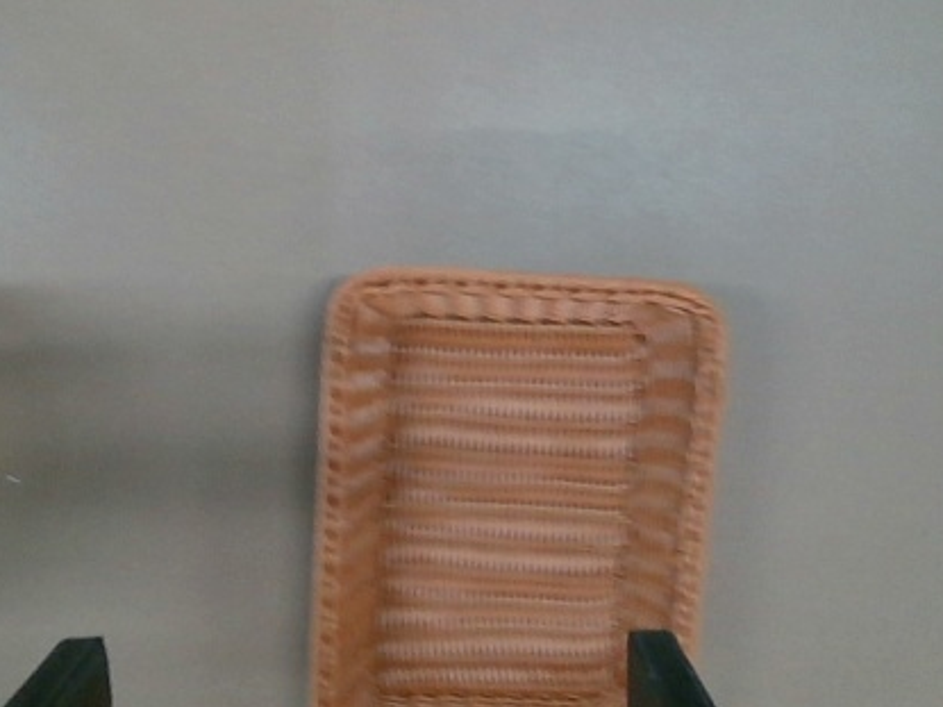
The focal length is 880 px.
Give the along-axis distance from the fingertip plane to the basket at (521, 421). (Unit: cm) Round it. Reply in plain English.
The axial distance from the jaws to the basket is 43 centimetres.
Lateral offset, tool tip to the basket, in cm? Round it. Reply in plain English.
The horizontal offset in the image from the tool tip to the basket is 8 centimetres right.
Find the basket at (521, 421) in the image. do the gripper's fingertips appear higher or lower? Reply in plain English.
The gripper's fingertips are lower in the image.
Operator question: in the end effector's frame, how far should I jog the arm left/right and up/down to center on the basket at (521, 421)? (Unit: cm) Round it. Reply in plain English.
To line the gripper up with the basket at (521, 421) in its own frame, it should move 8 centimetres right and 5 centimetres down.
